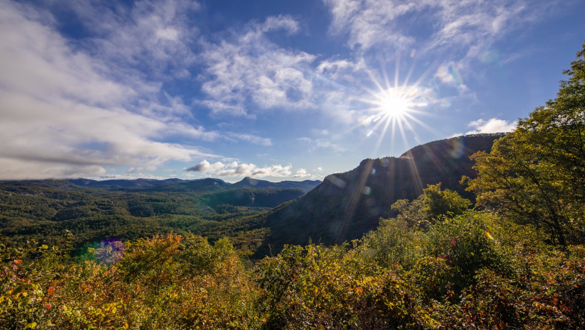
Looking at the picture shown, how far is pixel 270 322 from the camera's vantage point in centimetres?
727

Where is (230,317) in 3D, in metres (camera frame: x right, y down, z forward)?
(-2.59, 6.37, 8.44)

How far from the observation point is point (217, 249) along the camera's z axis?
29354 mm

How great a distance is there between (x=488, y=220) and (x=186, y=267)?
32879 millimetres

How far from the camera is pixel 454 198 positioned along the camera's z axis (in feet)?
108

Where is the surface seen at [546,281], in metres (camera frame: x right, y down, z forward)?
(9.54, 4.39, 7.81)

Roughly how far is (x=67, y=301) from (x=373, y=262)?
15534 millimetres

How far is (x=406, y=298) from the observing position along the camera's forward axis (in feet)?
25.8

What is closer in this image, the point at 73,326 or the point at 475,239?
the point at 73,326

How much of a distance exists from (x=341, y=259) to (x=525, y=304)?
1164 centimetres

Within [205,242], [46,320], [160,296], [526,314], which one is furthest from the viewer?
[205,242]

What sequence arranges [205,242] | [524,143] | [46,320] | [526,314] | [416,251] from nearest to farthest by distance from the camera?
[46,320] < [526,314] < [416,251] < [524,143] < [205,242]

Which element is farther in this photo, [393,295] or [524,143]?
[524,143]

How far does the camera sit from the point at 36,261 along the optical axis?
611 centimetres

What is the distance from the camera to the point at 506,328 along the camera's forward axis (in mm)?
6323

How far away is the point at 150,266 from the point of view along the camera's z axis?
23.8 meters

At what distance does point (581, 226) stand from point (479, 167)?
8624mm

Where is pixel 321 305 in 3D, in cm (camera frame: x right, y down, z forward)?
(107, 527, 767)

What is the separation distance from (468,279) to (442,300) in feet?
6.79

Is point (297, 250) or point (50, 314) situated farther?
point (297, 250)

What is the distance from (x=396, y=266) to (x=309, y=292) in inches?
249

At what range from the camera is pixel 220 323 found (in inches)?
307

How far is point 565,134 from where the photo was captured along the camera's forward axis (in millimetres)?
16120
